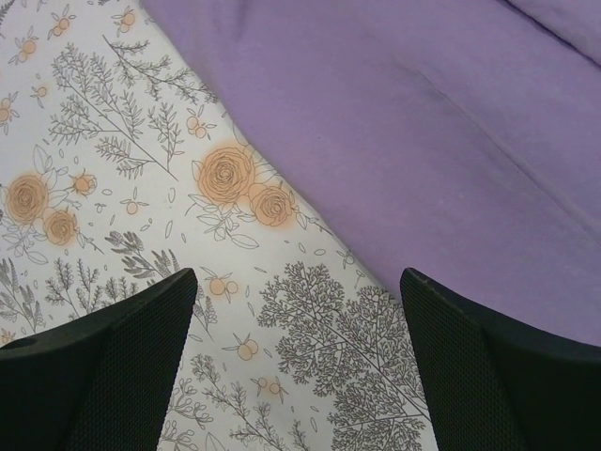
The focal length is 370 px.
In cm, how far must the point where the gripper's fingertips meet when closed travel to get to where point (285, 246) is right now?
9.6

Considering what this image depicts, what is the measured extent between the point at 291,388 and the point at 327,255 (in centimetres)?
8.9

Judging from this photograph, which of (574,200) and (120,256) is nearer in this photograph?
(574,200)

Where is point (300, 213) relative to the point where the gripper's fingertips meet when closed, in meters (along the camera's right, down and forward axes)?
(0.001, -0.030, 0.095)

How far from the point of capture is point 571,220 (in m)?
0.21

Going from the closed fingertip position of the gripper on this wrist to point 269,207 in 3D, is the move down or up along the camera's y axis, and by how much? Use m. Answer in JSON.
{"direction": "up", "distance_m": 0.034}

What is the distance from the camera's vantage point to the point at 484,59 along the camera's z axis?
22.6cm

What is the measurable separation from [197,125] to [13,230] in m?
0.18

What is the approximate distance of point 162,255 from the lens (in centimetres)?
26.3

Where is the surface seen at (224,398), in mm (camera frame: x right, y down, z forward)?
(-51, 113, 246)

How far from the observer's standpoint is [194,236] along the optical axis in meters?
0.26

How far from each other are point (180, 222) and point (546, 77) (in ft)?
0.82

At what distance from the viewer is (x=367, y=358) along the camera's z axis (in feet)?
0.75

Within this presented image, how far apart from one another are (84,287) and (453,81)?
0.29 metres

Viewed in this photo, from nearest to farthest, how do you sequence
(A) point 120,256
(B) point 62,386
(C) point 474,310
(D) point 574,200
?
(B) point 62,386 → (C) point 474,310 → (D) point 574,200 → (A) point 120,256

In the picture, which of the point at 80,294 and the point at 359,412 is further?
the point at 80,294

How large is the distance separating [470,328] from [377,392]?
157 mm

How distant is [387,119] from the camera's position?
0.768ft

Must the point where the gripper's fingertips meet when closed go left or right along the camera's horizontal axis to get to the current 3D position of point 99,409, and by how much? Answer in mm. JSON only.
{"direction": "left", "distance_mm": 42}

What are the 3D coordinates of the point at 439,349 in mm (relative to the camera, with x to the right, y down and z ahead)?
(41, 36, 110)

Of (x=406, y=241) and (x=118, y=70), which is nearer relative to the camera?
(x=406, y=241)

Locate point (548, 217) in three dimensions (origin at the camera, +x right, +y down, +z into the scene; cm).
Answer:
(14.4, -0.7, 21.1)

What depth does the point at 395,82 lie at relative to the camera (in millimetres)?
235

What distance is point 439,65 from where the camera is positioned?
23.1 centimetres

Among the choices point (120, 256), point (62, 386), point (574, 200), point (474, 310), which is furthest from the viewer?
point (120, 256)

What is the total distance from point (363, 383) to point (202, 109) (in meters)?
0.22

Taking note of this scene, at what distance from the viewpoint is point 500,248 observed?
0.21 metres
